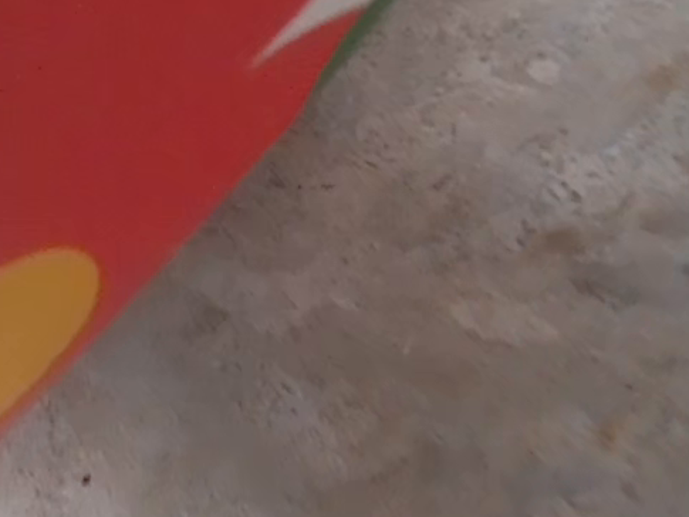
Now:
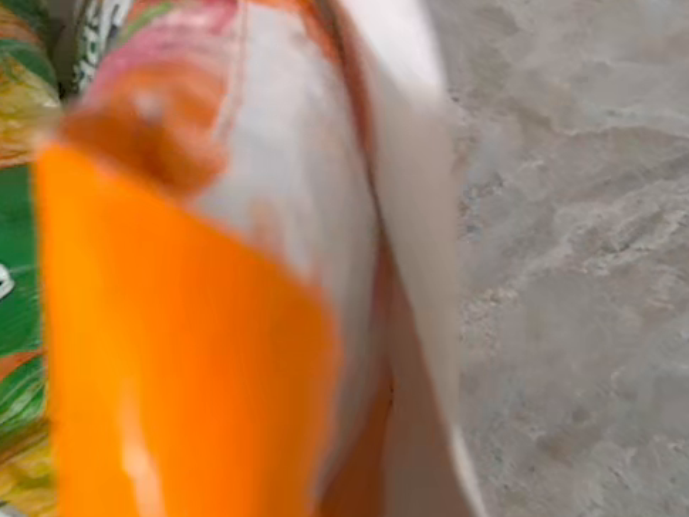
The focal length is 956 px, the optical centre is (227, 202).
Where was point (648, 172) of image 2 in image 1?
out of view
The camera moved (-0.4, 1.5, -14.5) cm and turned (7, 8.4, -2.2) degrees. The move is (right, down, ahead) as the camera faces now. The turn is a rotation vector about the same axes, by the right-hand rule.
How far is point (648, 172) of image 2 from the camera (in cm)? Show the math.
In image 1: out of view, so can't triangulate
Depth ≈ 28.7 cm
